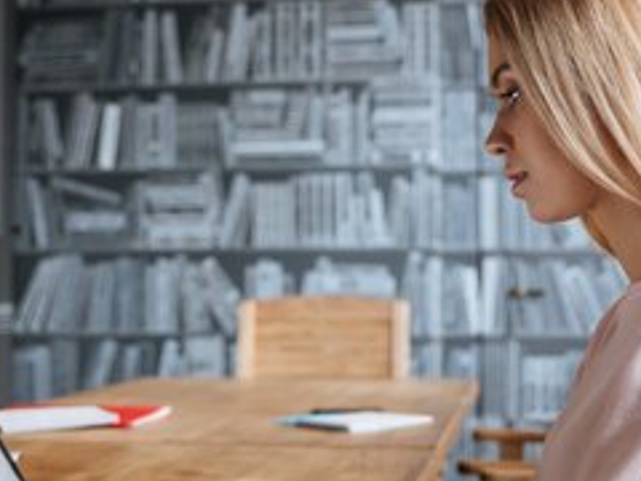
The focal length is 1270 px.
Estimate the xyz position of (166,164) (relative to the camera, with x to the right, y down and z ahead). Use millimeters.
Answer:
(-623, -308, 5115)

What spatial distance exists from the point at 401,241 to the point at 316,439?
3001mm

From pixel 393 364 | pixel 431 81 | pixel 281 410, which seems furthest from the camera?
pixel 431 81

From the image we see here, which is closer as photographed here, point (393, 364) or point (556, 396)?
point (393, 364)

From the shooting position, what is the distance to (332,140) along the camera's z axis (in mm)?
4997

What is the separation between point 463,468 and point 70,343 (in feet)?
10.2

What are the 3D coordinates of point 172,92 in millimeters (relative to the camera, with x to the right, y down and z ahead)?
(-606, -605, 5157)

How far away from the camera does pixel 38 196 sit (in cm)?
522

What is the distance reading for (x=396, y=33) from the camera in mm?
4974

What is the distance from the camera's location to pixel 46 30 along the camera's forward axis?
206 inches

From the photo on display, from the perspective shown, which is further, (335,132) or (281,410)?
(335,132)

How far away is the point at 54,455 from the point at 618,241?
0.97 m

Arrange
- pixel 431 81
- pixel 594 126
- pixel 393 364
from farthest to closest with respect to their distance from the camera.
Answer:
1. pixel 431 81
2. pixel 393 364
3. pixel 594 126

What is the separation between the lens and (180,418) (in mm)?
2271

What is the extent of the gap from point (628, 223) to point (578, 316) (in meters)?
3.97

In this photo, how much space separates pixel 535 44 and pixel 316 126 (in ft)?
13.1

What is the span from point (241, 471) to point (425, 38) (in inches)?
138

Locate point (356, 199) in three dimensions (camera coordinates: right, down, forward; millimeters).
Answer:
(141, -163, 4989)

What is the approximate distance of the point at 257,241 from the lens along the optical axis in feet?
16.6

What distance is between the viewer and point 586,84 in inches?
40.4

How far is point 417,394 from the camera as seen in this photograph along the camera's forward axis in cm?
278

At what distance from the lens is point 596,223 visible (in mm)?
1176

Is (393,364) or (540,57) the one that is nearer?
(540,57)
